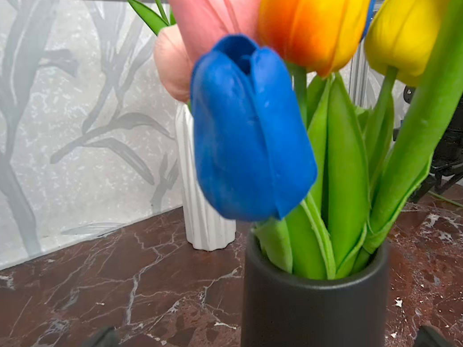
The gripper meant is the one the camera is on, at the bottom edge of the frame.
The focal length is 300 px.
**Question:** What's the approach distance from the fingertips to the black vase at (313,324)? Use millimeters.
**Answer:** 25

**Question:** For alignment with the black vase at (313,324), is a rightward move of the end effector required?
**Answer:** yep

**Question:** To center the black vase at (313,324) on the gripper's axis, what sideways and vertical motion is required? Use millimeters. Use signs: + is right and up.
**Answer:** 21, -23

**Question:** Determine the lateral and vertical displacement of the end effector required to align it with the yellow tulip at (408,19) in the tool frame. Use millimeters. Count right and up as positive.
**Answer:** 57, 85

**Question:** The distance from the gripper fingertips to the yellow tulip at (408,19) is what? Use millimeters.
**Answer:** 122

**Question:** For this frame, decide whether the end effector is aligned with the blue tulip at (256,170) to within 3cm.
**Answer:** nope

